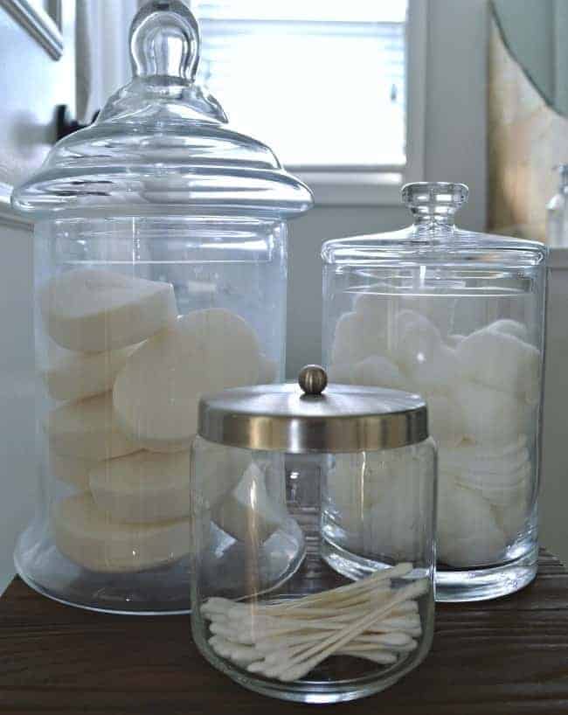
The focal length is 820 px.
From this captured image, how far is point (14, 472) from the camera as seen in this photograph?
824 mm

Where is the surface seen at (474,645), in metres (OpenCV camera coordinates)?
(0.12, 0.18, 0.52)

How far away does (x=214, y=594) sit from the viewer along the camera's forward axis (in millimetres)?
505

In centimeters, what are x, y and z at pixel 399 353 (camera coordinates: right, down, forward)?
(8, 0, 59)

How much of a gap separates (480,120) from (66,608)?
1.26 metres

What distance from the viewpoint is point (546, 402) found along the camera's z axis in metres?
1.37

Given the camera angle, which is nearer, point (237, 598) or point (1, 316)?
point (237, 598)

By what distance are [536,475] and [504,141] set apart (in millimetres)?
1023

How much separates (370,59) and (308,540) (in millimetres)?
1198

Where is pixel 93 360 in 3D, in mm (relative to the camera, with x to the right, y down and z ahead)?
(-131, 2, 560)

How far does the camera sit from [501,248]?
0.59 m

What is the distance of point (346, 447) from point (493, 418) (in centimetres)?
19

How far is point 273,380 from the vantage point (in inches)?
24.5

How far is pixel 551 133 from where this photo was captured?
144cm

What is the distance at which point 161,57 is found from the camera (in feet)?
2.04

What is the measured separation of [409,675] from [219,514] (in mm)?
150

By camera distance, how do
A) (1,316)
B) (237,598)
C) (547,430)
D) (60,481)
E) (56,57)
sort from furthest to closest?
(547,430), (56,57), (1,316), (60,481), (237,598)

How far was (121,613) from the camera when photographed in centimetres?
56

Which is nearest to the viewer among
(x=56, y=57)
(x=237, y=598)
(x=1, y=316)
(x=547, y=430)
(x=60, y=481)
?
(x=237, y=598)

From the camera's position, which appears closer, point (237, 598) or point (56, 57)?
point (237, 598)

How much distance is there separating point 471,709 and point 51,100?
2.81 feet

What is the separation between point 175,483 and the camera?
0.56 metres
